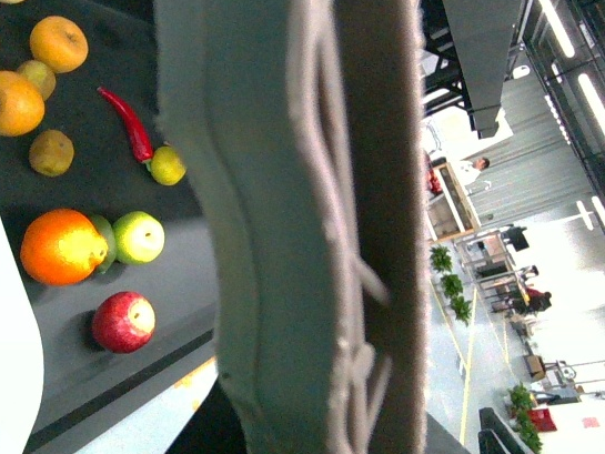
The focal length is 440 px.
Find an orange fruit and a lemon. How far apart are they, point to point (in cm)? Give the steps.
Orange fruit: at (63, 248), depth ≈ 51.5 cm
Lemon: at (167, 167), depth ≈ 77.9 cm
Difference across the image ≈ 13.9 cm
Depth difference = 77.9 − 51.5 = 26.4 cm
Distance = √(difference across the image² + depth difference²) = √(13.9² + 26.4²) = 29.8 cm
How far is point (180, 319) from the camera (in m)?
0.738
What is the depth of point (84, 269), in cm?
53.0
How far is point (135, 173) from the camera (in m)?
0.765
